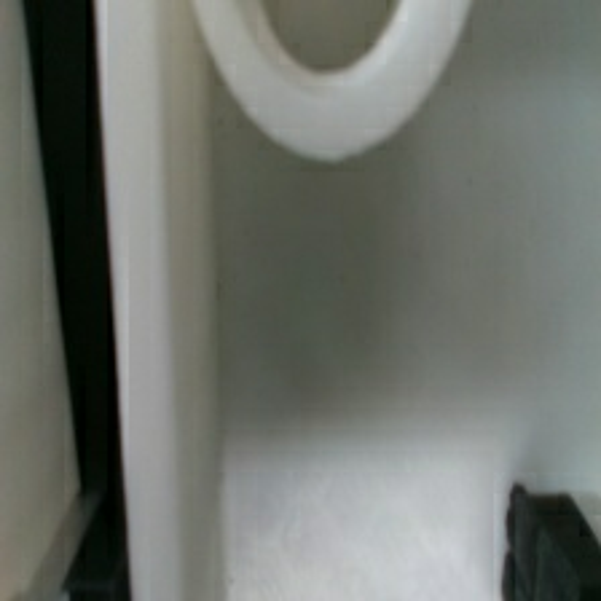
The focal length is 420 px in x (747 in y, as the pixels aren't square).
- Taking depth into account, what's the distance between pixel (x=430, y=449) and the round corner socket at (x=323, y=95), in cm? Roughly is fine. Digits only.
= 5
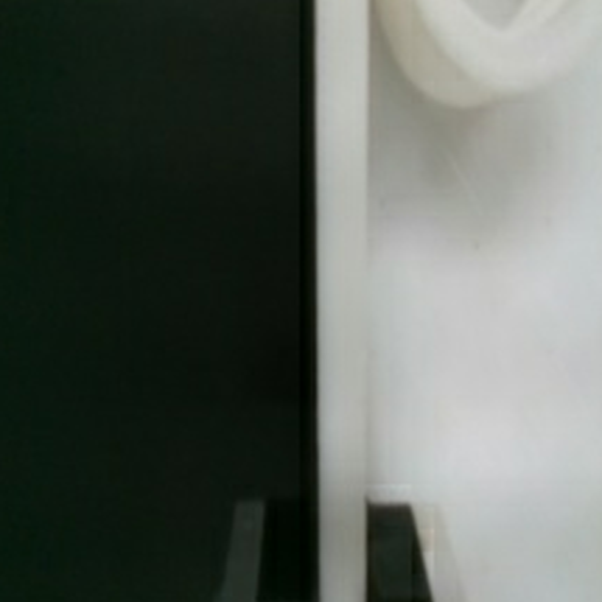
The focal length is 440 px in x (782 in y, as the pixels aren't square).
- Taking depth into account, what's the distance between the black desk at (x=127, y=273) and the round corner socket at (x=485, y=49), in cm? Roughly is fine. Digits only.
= 8
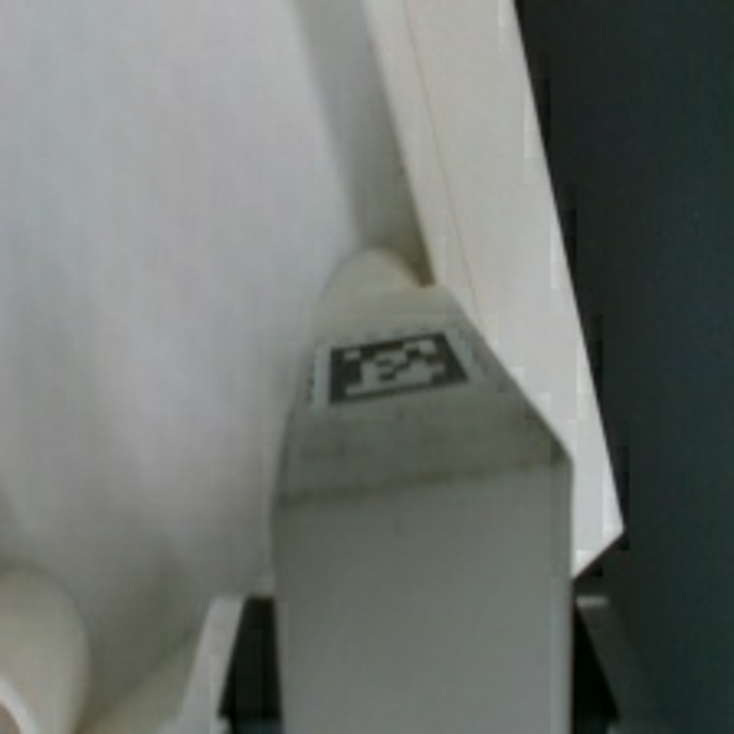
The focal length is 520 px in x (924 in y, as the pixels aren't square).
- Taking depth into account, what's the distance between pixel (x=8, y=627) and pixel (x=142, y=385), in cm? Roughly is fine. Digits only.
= 5
